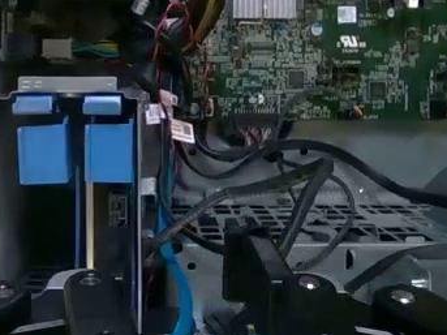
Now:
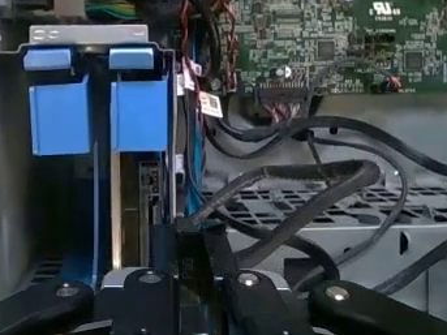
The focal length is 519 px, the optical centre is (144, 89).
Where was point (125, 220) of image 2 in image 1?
[97, 238]
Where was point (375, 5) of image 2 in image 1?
[343, 39]
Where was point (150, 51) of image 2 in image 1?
[118, 99]
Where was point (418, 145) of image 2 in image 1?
[380, 167]
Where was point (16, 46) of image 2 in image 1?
[8, 91]
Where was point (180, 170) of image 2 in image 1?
[152, 192]
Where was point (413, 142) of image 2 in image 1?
[376, 164]
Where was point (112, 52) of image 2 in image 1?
[86, 100]
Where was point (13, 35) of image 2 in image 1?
[5, 82]
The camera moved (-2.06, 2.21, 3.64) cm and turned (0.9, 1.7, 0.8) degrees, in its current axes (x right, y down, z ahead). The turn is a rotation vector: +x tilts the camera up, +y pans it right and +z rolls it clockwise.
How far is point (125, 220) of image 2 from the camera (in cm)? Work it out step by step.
Match in image 1: (97, 238)
Lens distortion: small
Corrected for the turn = (97, 238) rotated by (-0.9, -1.7, -0.8) degrees = (83, 248)
Shift in x = 83 - 125 = -42 px
Pixels from centre = 83 - 144 = -61 px
Depth = (focal length * move right - pixels from centre * move ahead) / shift = (519 * (-2.06) - (-61) * 3.64) / (-42) = (-1069.14 - (-222.04)) / (-42) = -847.1 / (-42) = 20.2 cm
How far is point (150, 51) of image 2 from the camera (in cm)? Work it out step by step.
Match in image 1: (118, 99)
Lens distortion: small
Corrected for the turn = (118, 99) rotated by (-0.9, -1.7, -0.8) degrees = (103, 108)
Shift in y = 108 - 51 = 57 px
Pixels from centre = 108 - 89 = 19 px
Depth = (focal length * move down - pixels from centre * move ahead) / shift = (519 * 2.21 - 19 * 3.64) / 57 = (1146.99 - 69.16) / 57 = 1077.83 / 57 = 18.9 cm
